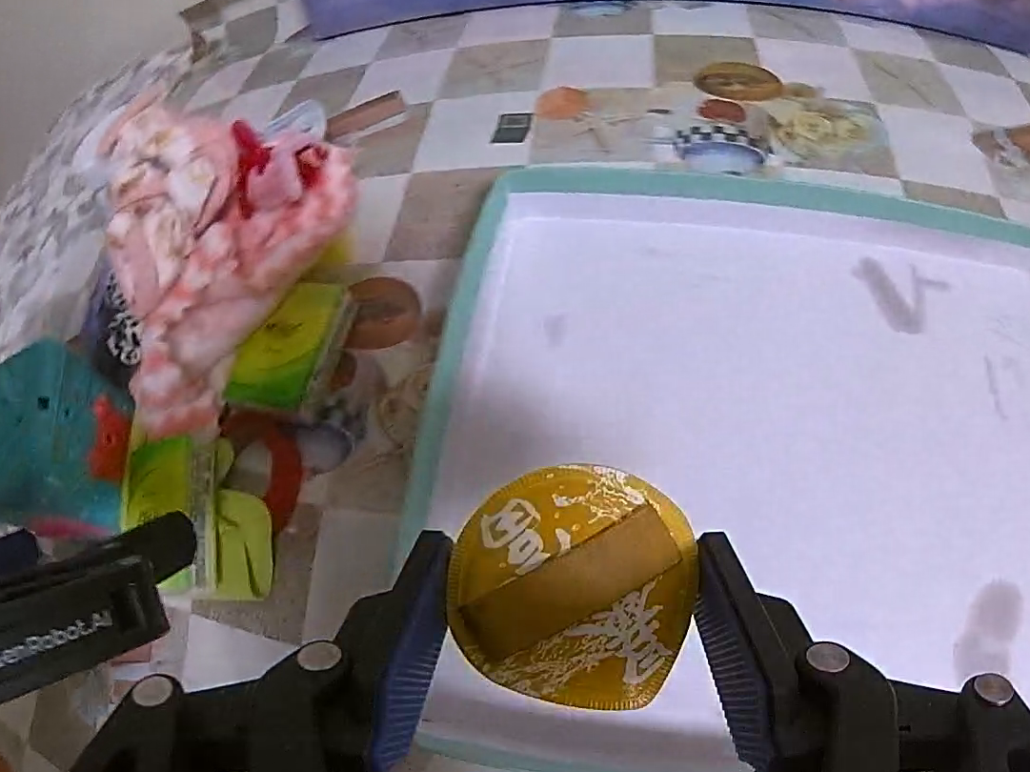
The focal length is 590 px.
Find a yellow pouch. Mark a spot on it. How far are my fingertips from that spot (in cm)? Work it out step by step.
Where the fingertips would meet: at (570, 552), depth ≈ 12.9 cm
Yellow pouch: at (621, 590), depth ≈ 10.4 cm
Ahead = object depth - fingertip depth = 10.4 - 12.9 = -2.5 cm
Right of the fingertips ≈ 0.9 cm
Down from the fingertips ≈ 0.1 cm
Distance = √(ahead² + right² + down²) = √((-2.5)² + 0.9² + 0.1²) = 2.7 cm
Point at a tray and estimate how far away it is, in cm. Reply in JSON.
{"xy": [886, 392], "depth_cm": 21.5}
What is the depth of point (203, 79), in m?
0.413
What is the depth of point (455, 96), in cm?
32.5
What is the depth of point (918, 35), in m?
0.310
